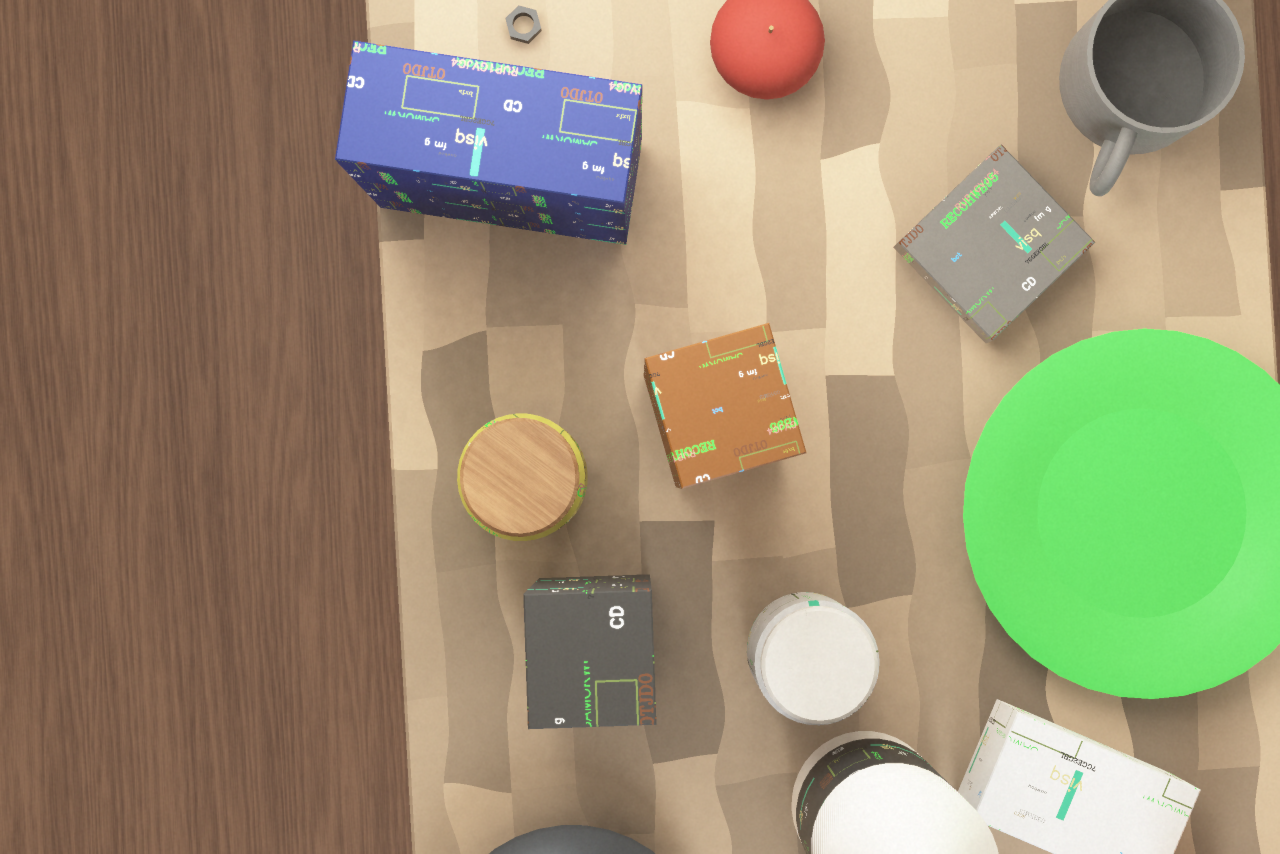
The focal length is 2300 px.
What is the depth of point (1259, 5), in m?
2.020
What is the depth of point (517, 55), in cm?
137.9
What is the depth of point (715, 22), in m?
1.339
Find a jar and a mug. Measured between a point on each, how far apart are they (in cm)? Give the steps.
Jar: pixel (522, 477), depth ≈ 127.4 cm
Mug: pixel (1148, 76), depth ≈ 137.6 cm
Difference across the image ≈ 44.0 cm
Depth difference = 137.6 − 127.4 = 10.2 cm
Straight-line distance = √(difference across the image² + depth difference²) = √(44.0² + 10.2²) = 45.2 cm
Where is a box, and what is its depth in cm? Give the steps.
Pixel: (723, 406)
Edges: (704, 341), (741, 471)
Span in the image = √((741 − 704)² + (471 − 341)²) = 135 px
Actual span ≈ 6.9 cm
Depth = focal length × actual span / span in the image = 2300 × 6.9 / 135 = 117.6 cm
